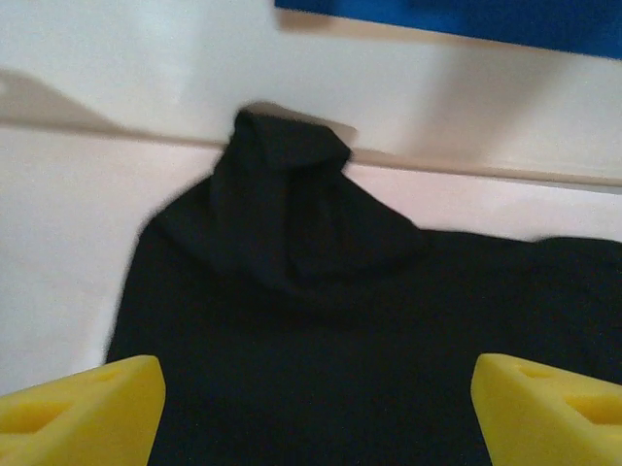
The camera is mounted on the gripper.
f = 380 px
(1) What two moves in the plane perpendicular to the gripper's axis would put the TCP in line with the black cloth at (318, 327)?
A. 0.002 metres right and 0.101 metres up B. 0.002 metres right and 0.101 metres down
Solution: B
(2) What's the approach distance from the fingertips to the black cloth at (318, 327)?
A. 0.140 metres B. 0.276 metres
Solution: A
